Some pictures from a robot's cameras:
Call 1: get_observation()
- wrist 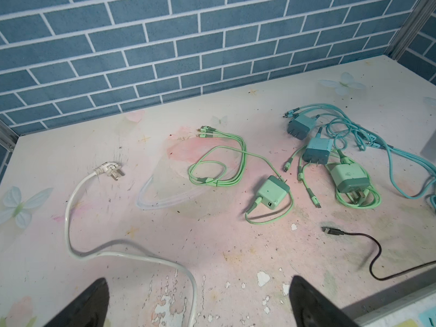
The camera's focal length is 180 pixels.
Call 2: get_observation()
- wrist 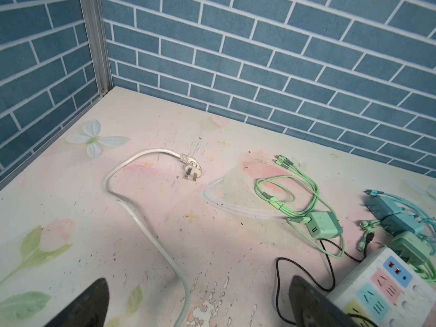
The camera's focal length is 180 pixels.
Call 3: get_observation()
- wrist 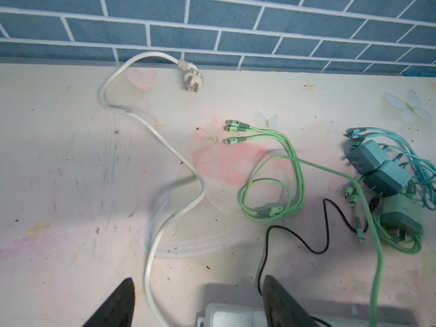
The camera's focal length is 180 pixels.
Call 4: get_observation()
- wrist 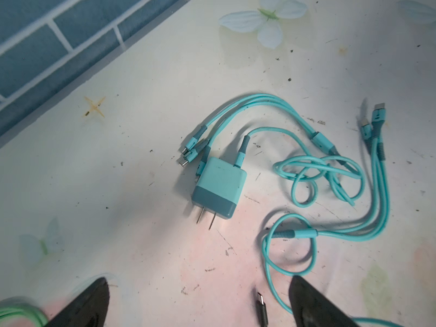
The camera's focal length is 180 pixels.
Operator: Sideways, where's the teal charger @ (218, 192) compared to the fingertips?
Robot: right: 22 mm
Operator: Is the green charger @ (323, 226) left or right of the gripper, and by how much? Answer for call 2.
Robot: right: 222 mm
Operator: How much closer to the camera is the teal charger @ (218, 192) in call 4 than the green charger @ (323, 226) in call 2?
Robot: 149 mm
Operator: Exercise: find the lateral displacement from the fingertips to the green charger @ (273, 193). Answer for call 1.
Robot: right: 138 mm
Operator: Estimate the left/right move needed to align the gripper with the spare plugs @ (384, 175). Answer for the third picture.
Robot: right: 307 mm
